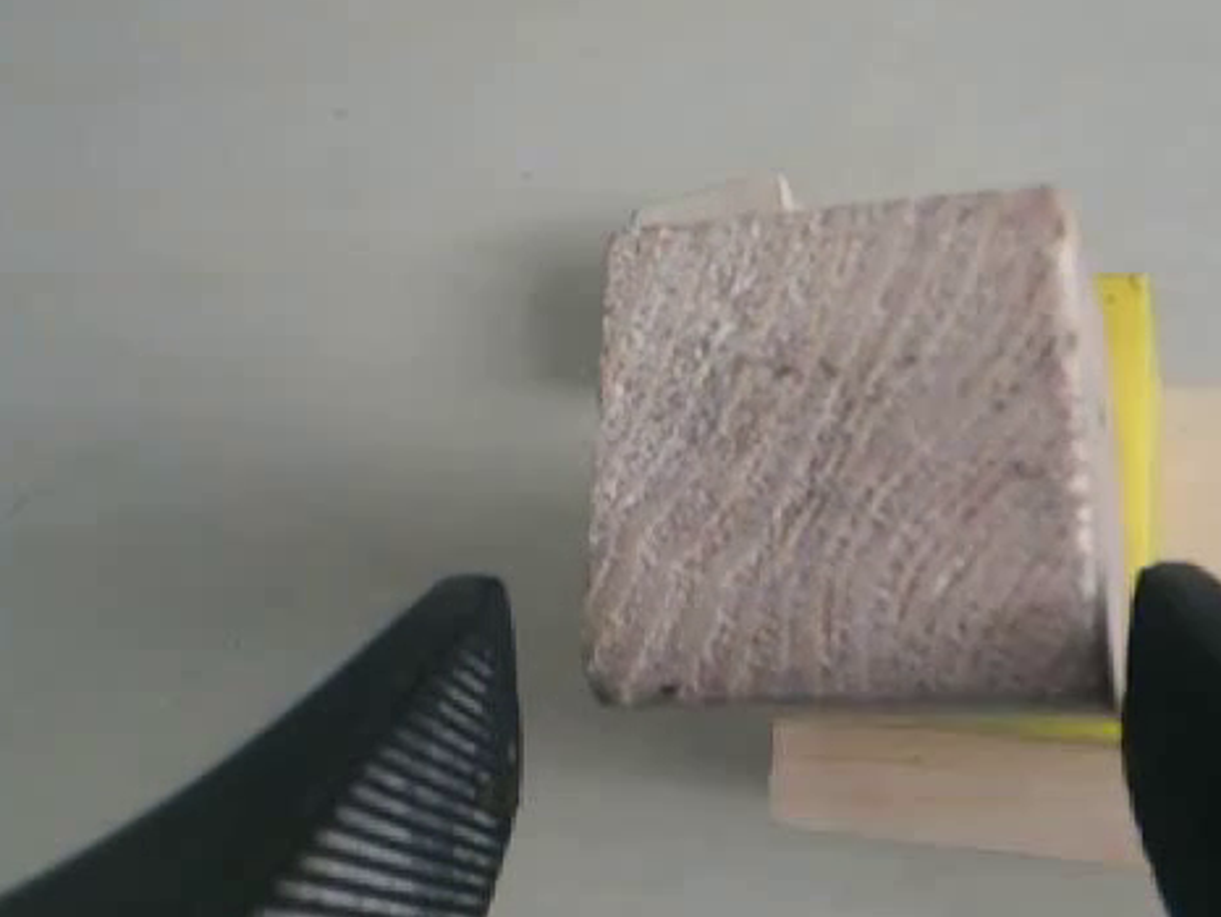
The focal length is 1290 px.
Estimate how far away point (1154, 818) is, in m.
0.111
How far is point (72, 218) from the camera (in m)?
0.463
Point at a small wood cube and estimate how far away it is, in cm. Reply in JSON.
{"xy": [858, 501], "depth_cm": 12.9}
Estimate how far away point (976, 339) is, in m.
0.130
